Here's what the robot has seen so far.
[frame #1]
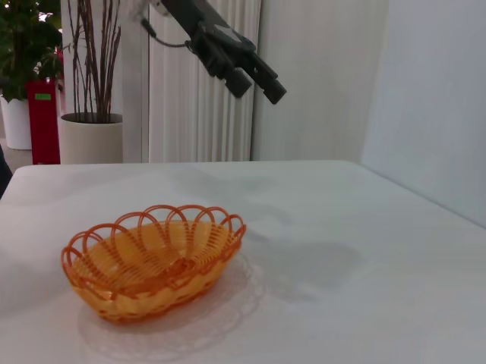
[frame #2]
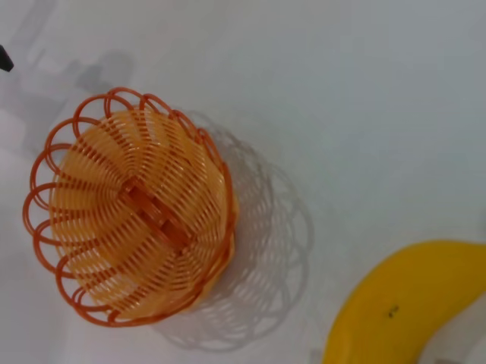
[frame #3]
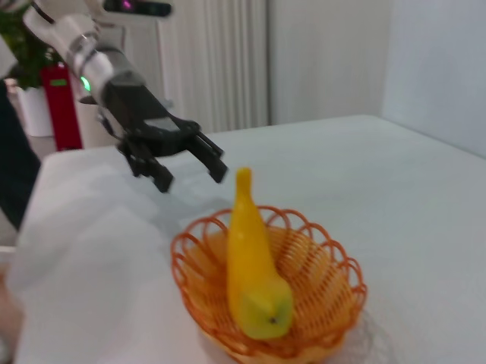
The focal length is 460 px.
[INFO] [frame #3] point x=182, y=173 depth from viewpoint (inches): 25.1
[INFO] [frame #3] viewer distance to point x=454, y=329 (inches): 12.7
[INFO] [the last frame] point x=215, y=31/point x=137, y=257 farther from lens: point x=215, y=31
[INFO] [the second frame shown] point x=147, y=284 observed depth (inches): 11.0
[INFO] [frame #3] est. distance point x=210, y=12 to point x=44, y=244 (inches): 47.2
